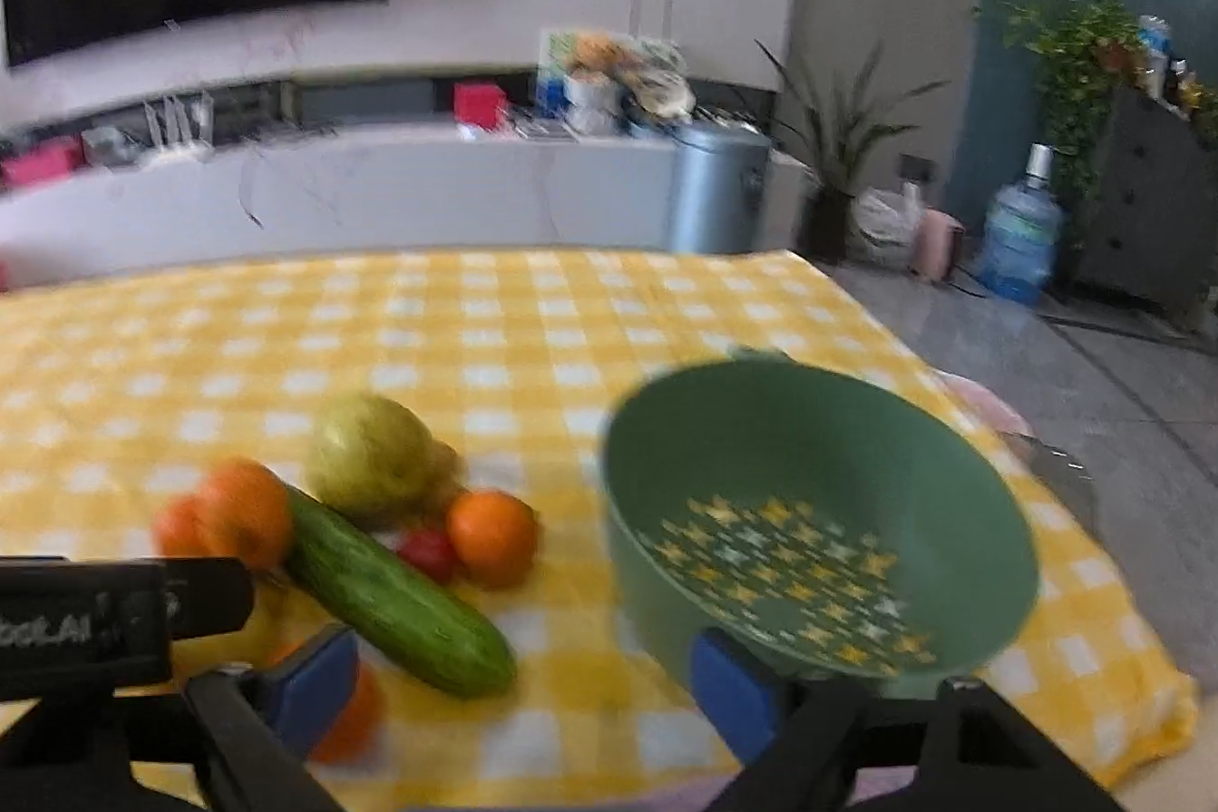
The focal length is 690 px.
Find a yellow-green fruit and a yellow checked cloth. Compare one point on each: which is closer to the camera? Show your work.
Yellow-green fruit: pixel (372, 456), depth ≈ 29.0 cm
Yellow checked cloth: pixel (39, 419), depth ≈ 41.1 cm
Comparison: 29.0 < 41.1
Answer: yellow-green fruit
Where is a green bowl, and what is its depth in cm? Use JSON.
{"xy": [785, 505], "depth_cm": 34.0}
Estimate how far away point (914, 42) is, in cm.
167.2
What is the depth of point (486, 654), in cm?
25.4
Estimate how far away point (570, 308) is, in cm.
55.8
